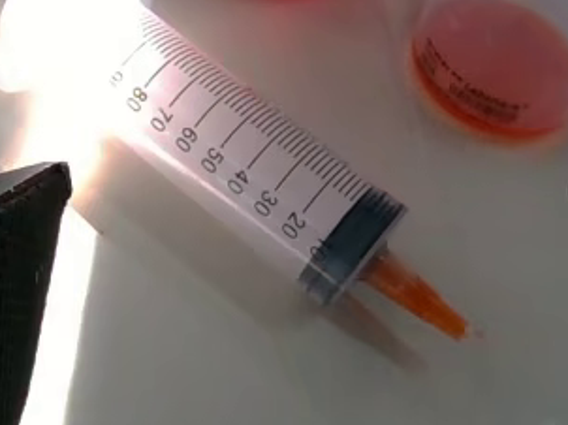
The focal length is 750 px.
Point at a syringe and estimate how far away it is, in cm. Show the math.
Position in the image: (298, 204)
Opposite edges: (92, 48), (466, 334)
Size in the image = sqrt((466 - 92)^2 + (334 - 48)^2) = 471 px
Real size ≈ 14.0 cm
Depth = focal length * real size / size in the image = 750 * 14.0 / 471 = 22.3 cm
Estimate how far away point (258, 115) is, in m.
0.22
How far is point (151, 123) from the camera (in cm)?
22.5
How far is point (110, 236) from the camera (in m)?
0.23
